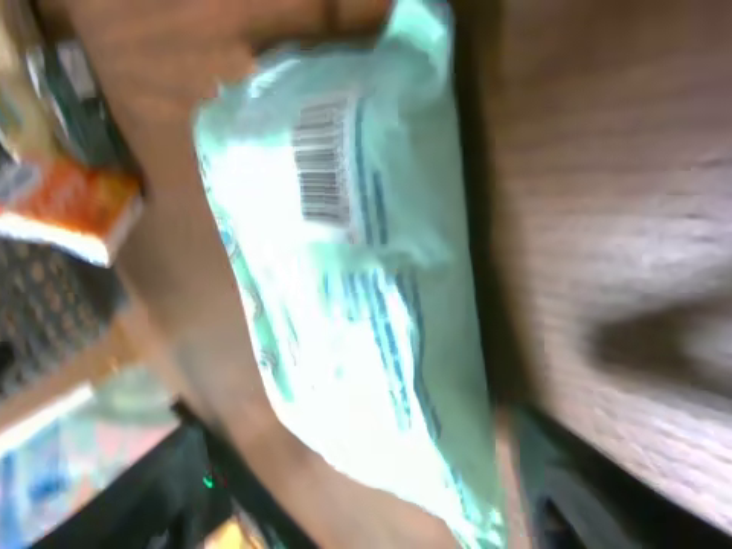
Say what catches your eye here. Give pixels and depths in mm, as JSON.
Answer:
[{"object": "barcode", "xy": [325, 160], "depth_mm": 91}]

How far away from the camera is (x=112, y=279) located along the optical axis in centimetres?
59.0

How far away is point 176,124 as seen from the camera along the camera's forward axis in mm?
209

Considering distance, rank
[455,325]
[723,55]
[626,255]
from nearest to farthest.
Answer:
[723,55]
[626,255]
[455,325]

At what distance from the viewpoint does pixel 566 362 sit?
0.350 feet

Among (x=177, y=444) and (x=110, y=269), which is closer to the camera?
(x=177, y=444)

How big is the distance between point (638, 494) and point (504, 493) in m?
0.094

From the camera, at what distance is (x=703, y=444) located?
9.1 cm

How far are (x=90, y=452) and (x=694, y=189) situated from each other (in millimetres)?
1228

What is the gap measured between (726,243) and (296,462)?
32.6 centimetres

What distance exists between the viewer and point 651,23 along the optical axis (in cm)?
6.6

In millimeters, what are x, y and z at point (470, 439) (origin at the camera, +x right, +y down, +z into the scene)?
(24, 38, 114)

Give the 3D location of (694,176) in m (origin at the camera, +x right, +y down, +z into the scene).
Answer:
(0.046, -0.014, 0.071)

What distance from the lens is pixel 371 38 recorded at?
4.07 inches

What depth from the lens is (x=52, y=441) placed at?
999mm

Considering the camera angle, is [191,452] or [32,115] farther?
[32,115]

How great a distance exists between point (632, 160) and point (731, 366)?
0.037m

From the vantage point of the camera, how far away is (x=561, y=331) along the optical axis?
4.09 inches
